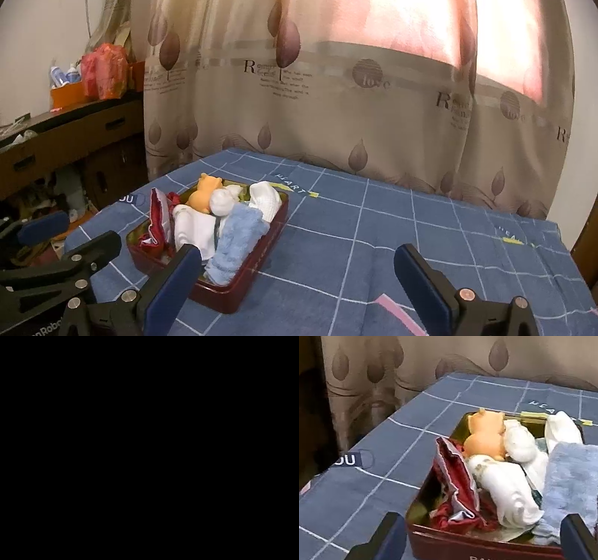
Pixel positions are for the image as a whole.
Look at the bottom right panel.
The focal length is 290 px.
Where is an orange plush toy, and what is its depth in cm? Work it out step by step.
Location: (485, 438)
Opposite edges: (470, 432), (504, 436)
Size in pixels = √((504 − 470)² + (436 − 432)²) = 34 px
True size ≈ 4.3 cm
Depth = focal length × true size / size in pixels = 290 × 4.3 / 34 = 36.7 cm
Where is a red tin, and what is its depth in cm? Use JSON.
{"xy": [488, 558], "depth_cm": 23.8}
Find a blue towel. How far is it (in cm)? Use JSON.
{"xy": [570, 485], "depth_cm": 26.4}
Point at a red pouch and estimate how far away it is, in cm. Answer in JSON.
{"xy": [457, 481], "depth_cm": 25.7}
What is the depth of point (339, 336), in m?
0.619
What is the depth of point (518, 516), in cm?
24.6
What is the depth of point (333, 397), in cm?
69.4
